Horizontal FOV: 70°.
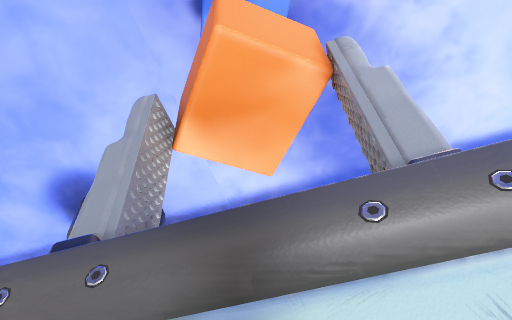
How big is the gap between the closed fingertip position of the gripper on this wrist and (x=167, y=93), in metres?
0.163

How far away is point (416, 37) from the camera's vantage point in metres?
0.280

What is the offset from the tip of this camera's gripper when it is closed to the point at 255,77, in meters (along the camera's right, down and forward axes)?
(0.004, 0.000, -0.023)

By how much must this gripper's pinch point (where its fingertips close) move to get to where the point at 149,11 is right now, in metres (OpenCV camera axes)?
(-0.070, -0.074, 0.104)

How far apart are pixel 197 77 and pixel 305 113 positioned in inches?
1.66

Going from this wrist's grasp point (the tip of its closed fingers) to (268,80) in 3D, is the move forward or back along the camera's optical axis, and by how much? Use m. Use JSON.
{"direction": "back", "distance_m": 0.022}

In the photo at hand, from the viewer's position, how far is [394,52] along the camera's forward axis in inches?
11.27

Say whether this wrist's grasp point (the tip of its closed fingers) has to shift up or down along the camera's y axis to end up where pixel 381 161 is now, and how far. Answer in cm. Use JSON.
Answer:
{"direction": "down", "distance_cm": 3.0}

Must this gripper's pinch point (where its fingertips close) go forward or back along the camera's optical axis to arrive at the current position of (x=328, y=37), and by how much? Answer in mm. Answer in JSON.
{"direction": "forward", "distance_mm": 125}

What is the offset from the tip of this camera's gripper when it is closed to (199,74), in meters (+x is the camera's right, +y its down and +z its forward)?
(-0.015, 0.000, -0.024)

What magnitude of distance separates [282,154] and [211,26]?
0.189 ft

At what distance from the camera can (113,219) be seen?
0.097 metres

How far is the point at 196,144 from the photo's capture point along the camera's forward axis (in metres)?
0.144

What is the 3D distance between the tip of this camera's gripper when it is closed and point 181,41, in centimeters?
14.2

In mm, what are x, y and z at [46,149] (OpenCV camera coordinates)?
(-186, -9, 324)

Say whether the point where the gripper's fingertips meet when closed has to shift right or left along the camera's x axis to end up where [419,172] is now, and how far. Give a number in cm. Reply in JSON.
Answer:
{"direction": "right", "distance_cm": 3.3}

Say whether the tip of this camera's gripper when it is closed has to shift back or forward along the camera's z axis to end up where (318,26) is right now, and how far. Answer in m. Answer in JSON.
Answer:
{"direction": "forward", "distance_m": 0.119}

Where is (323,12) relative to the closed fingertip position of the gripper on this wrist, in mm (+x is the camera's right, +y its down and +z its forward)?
(53, -77, 113)

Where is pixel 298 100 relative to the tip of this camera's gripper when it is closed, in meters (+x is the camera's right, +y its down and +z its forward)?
(0.020, 0.007, -0.016)

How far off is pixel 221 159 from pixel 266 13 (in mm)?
61
